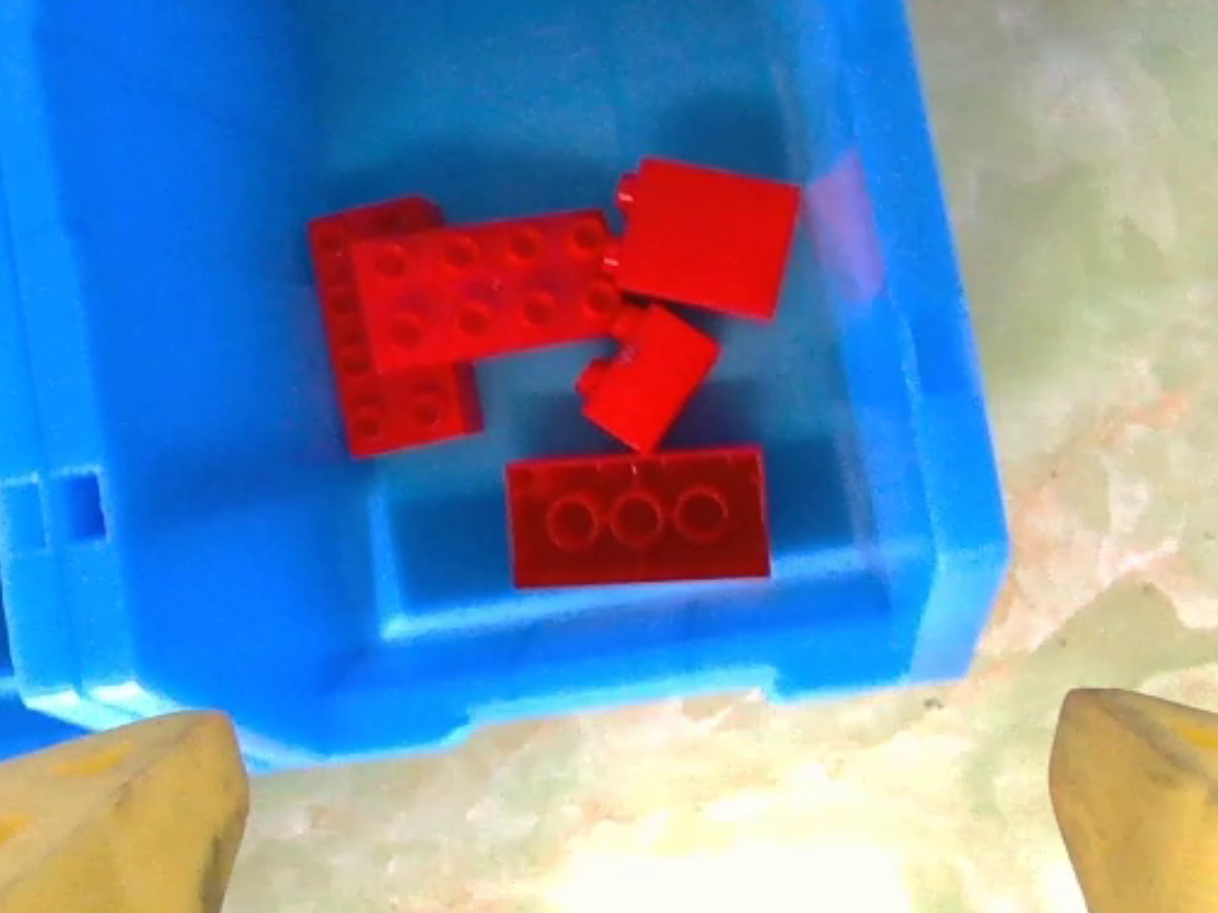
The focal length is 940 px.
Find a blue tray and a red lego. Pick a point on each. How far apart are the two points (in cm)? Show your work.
Blue tray: at (230, 20), depth ≈ 22.7 cm
Red lego: at (665, 515), depth ≈ 23.3 cm
Offset in the image plane ≈ 16.1 cm
Depth offset = 23.3 - 22.7 = 0.6 cm
Total distance = sqrt(offset in the image plane^2 + depth offset^2) = sqrt(16.1^2 + 0.6^2) = 16.1 cm
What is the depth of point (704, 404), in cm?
25.2
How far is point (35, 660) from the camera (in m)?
0.157
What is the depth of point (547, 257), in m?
0.227
